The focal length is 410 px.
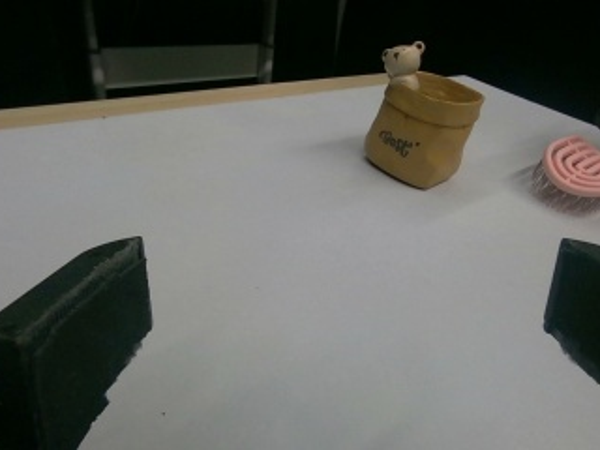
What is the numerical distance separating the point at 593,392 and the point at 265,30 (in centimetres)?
188.9

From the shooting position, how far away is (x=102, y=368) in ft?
0.227

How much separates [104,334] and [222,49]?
1896 millimetres

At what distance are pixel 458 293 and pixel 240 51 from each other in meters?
1.810

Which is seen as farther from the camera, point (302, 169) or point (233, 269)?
point (302, 169)

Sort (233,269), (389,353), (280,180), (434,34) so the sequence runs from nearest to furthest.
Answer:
(389,353), (233,269), (280,180), (434,34)

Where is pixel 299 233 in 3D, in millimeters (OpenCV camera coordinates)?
(0, 6, 276)

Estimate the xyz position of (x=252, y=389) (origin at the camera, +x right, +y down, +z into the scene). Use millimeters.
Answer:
(-21, 73, 180)

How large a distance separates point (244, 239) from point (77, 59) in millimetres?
1466

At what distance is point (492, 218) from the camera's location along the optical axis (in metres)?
0.326

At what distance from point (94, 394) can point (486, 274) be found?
25.5 cm

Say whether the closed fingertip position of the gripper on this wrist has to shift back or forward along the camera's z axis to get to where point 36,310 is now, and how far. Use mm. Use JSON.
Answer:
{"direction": "back", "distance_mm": 55}

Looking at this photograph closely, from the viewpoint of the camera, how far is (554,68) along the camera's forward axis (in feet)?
3.816

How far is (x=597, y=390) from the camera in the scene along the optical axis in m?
0.203

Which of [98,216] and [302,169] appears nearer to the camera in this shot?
[98,216]

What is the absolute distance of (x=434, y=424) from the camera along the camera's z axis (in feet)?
0.582

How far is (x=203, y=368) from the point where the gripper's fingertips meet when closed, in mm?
109

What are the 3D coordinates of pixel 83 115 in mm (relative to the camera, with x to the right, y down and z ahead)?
(-218, -111, 415)

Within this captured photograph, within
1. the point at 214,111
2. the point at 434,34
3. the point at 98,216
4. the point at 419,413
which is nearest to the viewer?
the point at 419,413

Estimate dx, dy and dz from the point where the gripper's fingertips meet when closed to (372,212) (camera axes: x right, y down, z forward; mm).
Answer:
(42, -17, 195)

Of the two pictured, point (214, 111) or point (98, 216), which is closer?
point (98, 216)

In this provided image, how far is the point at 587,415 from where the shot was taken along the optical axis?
0.626ft

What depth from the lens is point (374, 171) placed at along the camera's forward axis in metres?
0.361

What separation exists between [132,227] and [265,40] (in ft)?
5.815

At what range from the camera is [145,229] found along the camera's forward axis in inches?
10.14

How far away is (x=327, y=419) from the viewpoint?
0.173 metres

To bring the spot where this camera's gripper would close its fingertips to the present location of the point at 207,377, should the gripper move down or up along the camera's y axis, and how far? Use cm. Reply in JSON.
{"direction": "down", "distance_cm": 6.1}
